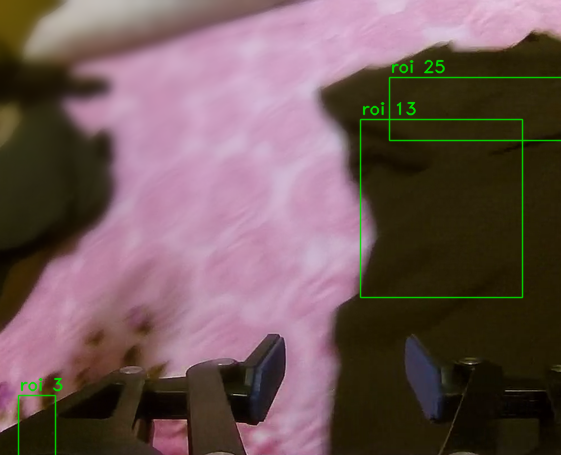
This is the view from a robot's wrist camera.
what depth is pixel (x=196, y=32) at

~82.0 centimeters

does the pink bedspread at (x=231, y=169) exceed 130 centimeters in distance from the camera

Nope

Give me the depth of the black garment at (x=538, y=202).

~34.5 centimeters

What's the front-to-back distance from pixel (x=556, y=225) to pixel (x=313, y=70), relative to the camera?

~26.7 centimeters

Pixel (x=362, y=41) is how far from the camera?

~59.8 centimeters

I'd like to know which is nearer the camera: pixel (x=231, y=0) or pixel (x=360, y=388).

Pixel (x=360, y=388)

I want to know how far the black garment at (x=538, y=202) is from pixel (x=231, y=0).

~69.5 centimeters

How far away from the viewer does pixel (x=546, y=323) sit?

~28.7 centimeters

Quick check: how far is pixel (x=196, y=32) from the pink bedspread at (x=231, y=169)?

~46.6 centimeters

